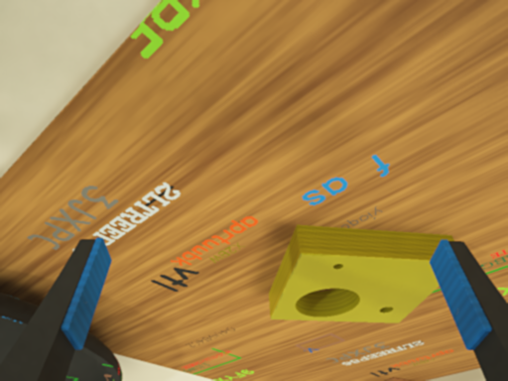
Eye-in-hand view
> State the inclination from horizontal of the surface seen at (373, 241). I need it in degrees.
90
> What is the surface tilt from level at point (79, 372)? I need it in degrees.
0
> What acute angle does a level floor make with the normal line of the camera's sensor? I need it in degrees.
42
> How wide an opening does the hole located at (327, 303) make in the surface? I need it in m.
0.04
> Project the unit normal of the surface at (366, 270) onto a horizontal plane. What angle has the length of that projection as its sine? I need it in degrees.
0
